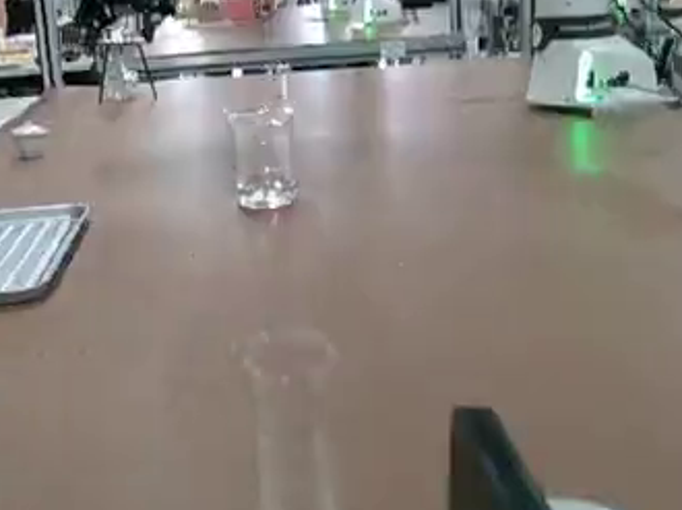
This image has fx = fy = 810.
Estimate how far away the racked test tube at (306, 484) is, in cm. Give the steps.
Physical size ≈ 3.8 cm
Edges: (259, 488), (336, 483)
Size in the image = sqrt((336 - 259)^2 + (488 - 483)^2) = 77 px
Depth = focal length * physical size / size in the image = 810 * 3.8 / 77 = 40.0 cm
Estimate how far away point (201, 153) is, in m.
1.140
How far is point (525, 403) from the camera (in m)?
0.457
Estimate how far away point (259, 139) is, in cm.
85.7
